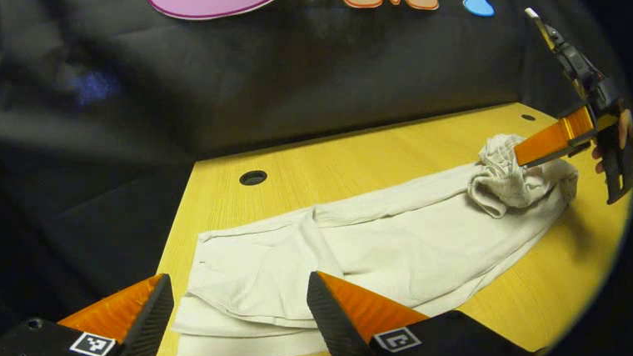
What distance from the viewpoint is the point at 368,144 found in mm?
578

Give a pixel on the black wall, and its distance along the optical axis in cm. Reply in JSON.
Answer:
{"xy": [106, 92], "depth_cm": 35.2}

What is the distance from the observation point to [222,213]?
0.388 m

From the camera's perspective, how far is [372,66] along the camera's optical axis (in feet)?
1.772

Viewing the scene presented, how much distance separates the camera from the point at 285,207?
1.302 feet

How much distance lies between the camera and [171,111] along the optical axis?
0.439 m

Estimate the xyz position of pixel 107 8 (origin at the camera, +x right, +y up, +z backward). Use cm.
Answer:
(-33.3, 34.5, -26.5)

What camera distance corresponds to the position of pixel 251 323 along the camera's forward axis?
0.668 feet

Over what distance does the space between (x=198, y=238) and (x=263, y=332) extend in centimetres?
18.7

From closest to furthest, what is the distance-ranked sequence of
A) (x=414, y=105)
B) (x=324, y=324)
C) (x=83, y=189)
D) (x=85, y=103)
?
1. (x=324, y=324)
2. (x=85, y=103)
3. (x=83, y=189)
4. (x=414, y=105)

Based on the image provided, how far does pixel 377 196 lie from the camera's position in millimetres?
396

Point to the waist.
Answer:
[510,179]

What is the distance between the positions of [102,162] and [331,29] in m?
0.567

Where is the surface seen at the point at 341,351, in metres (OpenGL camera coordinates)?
(0.017, -0.080, -0.089)

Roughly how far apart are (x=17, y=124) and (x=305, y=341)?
64.3 cm

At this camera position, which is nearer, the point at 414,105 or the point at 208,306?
the point at 208,306

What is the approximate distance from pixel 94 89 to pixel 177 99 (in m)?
0.170

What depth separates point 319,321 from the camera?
0.123 metres

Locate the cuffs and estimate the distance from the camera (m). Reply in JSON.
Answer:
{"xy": [238, 326], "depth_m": 0.200}
